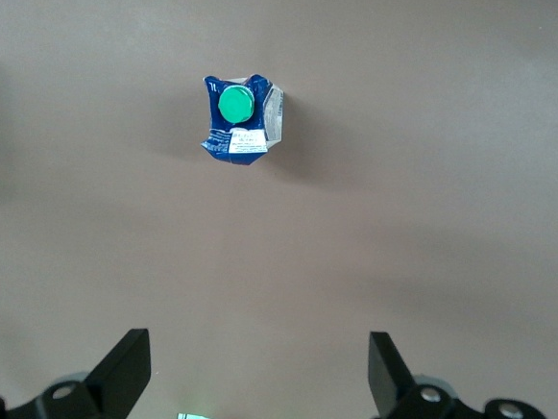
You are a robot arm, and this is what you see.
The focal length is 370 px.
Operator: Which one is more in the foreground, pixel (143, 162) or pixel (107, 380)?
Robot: Pixel (107, 380).
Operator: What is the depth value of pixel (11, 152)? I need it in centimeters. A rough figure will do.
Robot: Estimated at 57 centimetres.
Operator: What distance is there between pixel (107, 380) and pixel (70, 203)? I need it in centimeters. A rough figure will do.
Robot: That's roughly 54 centimetres.
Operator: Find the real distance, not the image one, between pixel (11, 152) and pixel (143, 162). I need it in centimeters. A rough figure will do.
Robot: It's about 21 centimetres.
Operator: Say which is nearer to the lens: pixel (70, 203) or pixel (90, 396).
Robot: Pixel (90, 396) is the nearer one.
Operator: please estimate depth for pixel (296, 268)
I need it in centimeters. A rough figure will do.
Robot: Somewhere near 58 centimetres.
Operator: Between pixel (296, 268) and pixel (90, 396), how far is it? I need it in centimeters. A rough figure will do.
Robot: Approximately 48 centimetres.
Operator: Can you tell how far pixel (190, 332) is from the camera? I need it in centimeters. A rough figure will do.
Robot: I'd say 63 centimetres.
